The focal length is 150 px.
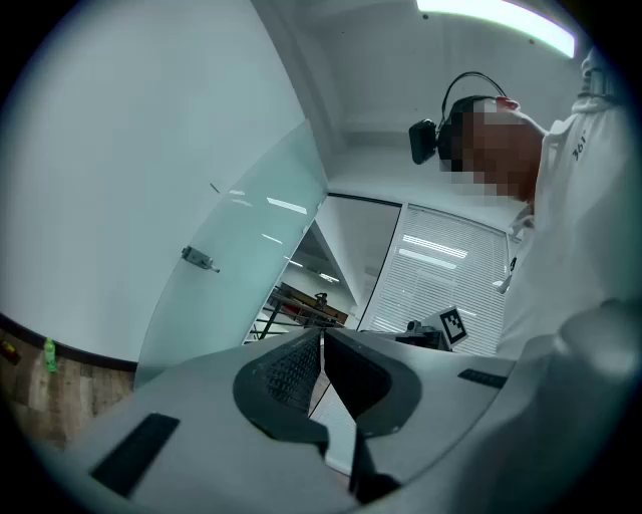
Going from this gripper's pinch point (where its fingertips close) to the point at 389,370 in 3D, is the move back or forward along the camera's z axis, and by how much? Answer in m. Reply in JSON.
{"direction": "back", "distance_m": 0.054}

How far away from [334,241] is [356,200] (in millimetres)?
1218

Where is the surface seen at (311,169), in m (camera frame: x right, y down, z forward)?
(-0.091, -0.821, 1.322)

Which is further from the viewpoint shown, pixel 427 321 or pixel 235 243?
pixel 235 243

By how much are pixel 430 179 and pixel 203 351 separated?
2581mm

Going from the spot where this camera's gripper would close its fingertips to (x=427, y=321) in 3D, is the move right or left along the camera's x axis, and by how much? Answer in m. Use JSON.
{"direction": "right", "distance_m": 0.187}

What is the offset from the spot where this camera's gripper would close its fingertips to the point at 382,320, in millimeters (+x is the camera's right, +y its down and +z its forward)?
(435, 416, 888)

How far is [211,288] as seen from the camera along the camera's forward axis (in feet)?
2.73

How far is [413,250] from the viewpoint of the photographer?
44.60 inches

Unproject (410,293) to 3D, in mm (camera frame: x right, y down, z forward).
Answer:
(667, 283, 1015)

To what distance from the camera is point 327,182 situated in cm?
162.6

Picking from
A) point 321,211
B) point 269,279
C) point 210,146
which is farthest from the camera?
point 321,211

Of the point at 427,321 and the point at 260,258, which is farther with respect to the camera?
the point at 260,258

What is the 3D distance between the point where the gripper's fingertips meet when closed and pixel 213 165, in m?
0.98

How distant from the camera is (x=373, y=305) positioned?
3.398 ft

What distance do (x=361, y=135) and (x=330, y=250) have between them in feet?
6.21

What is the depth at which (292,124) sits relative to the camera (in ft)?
3.28

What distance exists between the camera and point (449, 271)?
97.6 cm

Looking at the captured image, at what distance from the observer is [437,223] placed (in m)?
1.15

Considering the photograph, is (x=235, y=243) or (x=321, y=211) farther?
(x=321, y=211)

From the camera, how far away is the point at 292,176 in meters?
1.17

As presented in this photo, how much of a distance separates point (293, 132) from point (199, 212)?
915 mm

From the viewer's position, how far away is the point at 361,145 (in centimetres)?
183.4

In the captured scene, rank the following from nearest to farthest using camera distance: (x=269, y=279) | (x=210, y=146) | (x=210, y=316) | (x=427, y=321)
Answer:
(x=427, y=321), (x=210, y=146), (x=210, y=316), (x=269, y=279)

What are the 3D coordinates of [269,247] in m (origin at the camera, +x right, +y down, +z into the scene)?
(-0.424, -0.067, 1.203)

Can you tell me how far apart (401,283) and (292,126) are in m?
1.52

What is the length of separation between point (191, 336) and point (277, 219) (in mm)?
1063
